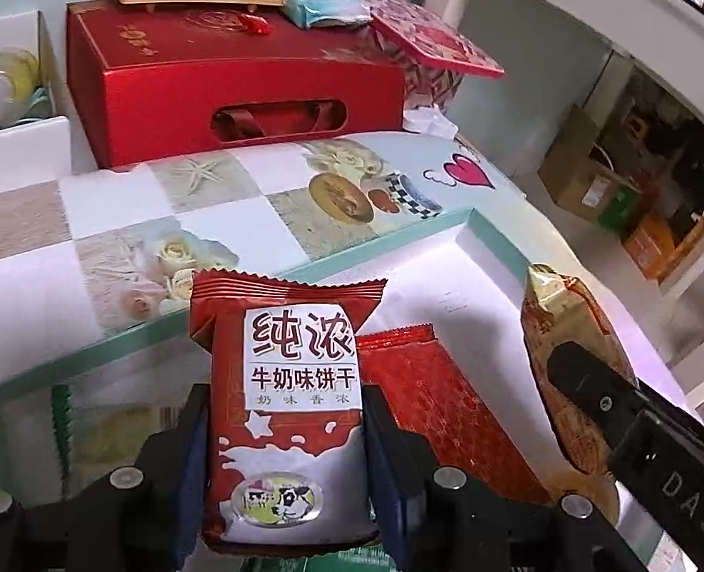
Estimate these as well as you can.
depth difference (the flat red packet at (440, 414) farther than the red milk biscuit bag at (284, 414)) - 8.0 centimetres
camera range to the table at (13, 237) - 18.2 centimetres
3D dist the table at (13, 237) to the flat red packet at (440, 414) - 23.3 centimetres
depth of the spot at pixel (442, 224) - 27.0 centimetres
distance camera to the big red gift box at (234, 95) - 34.0 centimetres
the pale blue pack at (324, 6) depth (from camera) - 43.5 centimetres
farther from camera (the spot at pixel (36, 87) vs the spot at pixel (643, 222)) - the spot at pixel (643, 222)
